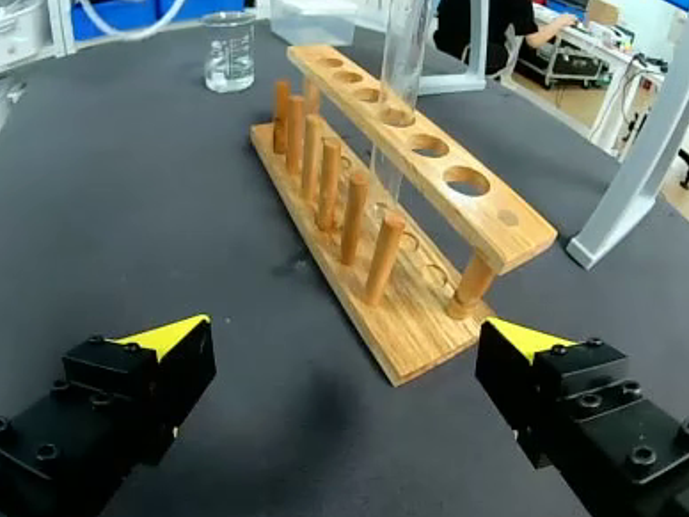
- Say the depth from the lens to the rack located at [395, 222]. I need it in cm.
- Roughly 15.4 centimeters.
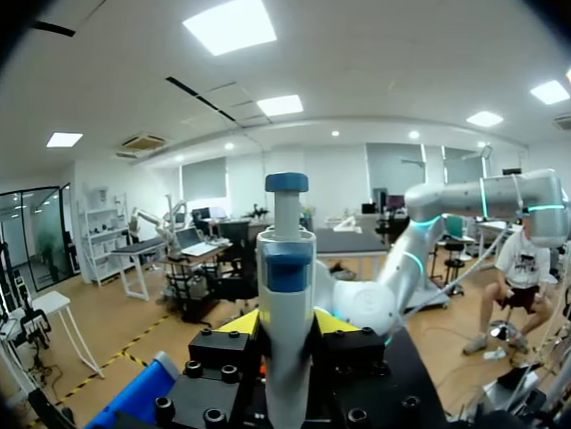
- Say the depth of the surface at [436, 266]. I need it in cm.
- Roughly 287.3 centimeters.
